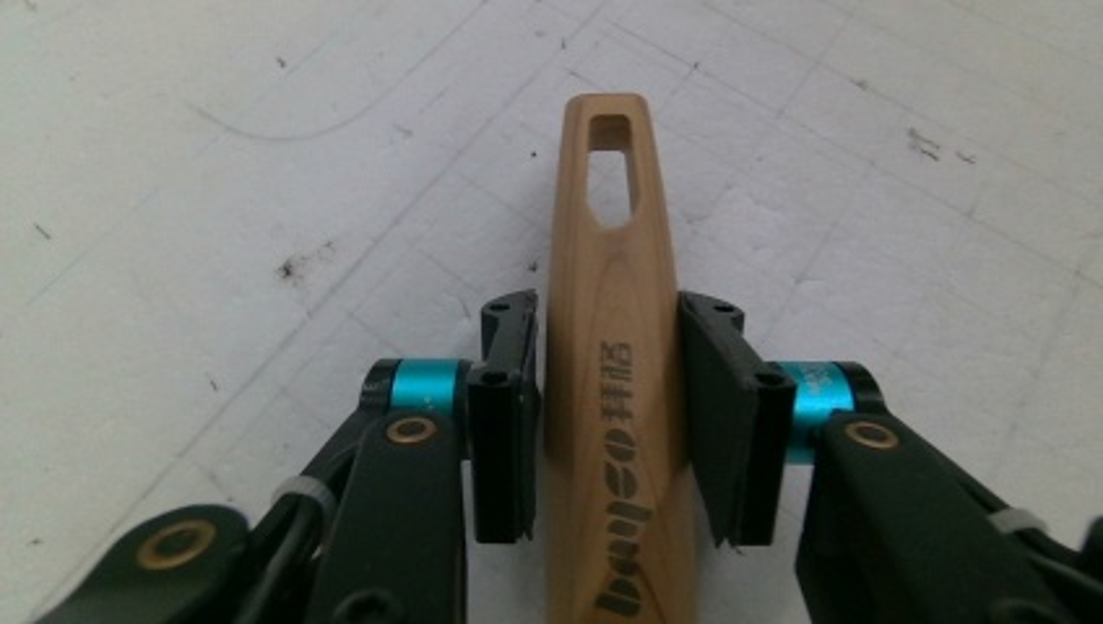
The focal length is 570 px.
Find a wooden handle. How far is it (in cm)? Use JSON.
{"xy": [623, 575], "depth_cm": 7.0}
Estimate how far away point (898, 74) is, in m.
0.139
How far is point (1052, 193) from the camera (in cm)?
12.7
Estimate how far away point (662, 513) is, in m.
0.073
